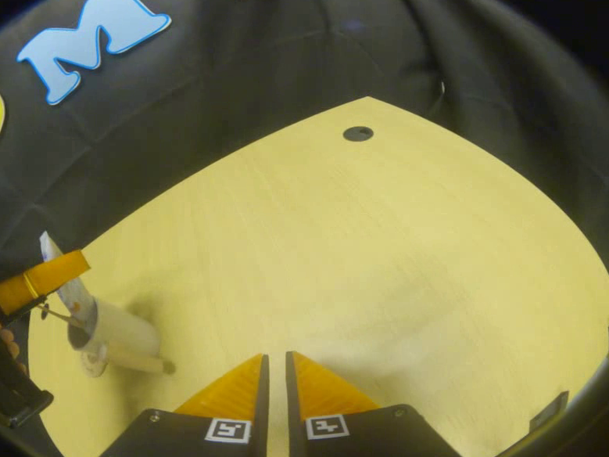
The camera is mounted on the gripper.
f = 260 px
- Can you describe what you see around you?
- A pale wood-look table with a round dark hole near its far corner stands in front of dark fabric. On the left, a whitish cup-like container holds a few items beside another gripper's orange finger. A blue letter M is on the fabric at the top left, and my own two orange and black jaws are at the bottom.
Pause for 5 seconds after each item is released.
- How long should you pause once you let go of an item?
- I should pause for 5 seconds.
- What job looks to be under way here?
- Handling items in a cup
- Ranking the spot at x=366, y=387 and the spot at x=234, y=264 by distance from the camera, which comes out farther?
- The spot at x=234, y=264 is farther.
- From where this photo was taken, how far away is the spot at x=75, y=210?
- The camera is 20 in from the spot at x=75, y=210.
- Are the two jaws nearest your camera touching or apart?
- Slightly apart
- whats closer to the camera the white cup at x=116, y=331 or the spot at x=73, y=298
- It's the spot at x=73, y=298.
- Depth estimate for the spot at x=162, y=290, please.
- 12 in from the camera.
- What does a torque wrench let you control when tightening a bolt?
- The turning force applied
